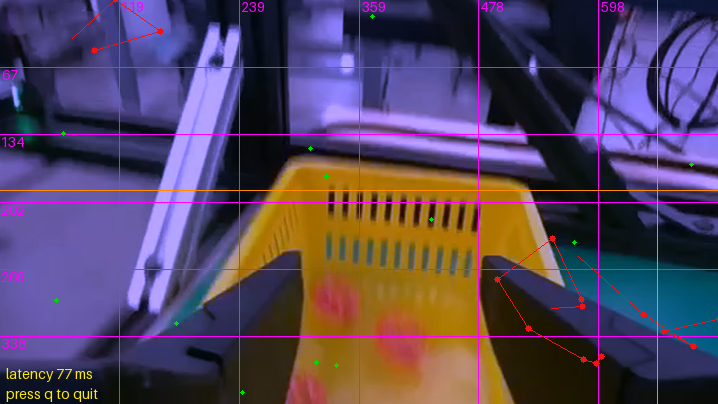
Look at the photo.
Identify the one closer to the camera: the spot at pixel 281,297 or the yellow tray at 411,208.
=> The spot at pixel 281,297.
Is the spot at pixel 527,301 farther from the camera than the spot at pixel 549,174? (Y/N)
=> N.
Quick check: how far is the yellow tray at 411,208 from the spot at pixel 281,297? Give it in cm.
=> 13.2 cm.
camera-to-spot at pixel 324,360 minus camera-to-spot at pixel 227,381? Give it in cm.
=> 12.8 cm.
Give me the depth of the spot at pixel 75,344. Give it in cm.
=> 19.6 cm.
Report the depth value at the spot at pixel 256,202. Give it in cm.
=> 29.2 cm.
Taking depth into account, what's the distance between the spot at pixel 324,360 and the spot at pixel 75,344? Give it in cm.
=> 11.0 cm.
